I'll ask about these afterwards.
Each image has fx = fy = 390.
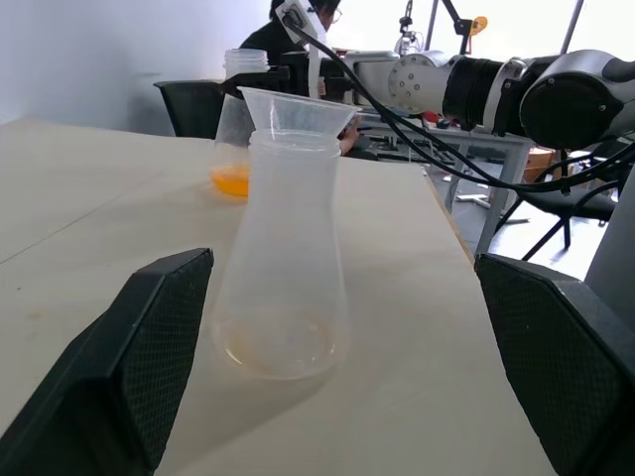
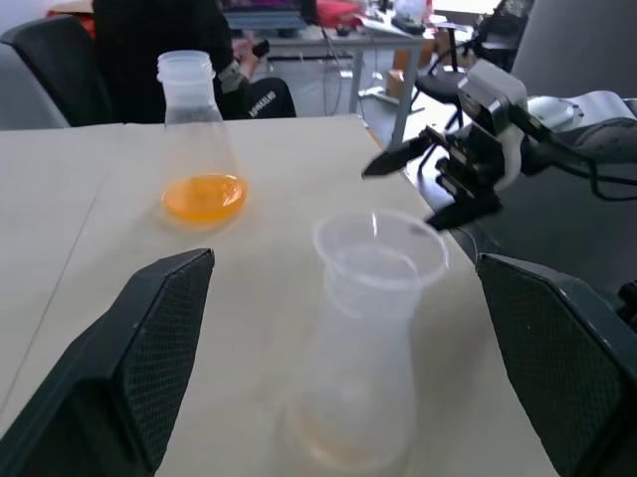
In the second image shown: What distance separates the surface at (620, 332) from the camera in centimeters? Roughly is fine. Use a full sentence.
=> The depth at the surface at (620, 332) is 6 centimetres.
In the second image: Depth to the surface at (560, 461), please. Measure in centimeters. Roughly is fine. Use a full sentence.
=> The camera sees the surface at (560, 461) at a depth of 7 centimetres.
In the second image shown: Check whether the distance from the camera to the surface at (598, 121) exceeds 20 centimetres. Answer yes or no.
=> Yes
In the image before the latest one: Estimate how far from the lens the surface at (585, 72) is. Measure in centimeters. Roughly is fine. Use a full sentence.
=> The distance from the camera to the surface at (585, 72) comes out to 27 centimetres.
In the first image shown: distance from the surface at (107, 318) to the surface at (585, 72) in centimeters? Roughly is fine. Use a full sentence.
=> The Euclidean distance from the surface at (107, 318) to the surface at (585, 72) measures 33 centimetres.
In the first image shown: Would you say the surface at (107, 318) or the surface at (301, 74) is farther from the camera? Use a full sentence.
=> Depth comparison of the surface at (107, 318) and the surface at (301, 74): the farther is the surface at (301, 74).
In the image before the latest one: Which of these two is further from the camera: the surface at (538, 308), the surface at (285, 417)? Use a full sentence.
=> Between the surface at (538, 308) and the surface at (285, 417), the one lying at greater depth is the surface at (285, 417).
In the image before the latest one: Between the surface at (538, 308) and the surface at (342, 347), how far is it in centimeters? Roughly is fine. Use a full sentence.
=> The 3D distance between the surface at (342, 347) and the surface at (538, 308) comes to 17 centimetres.
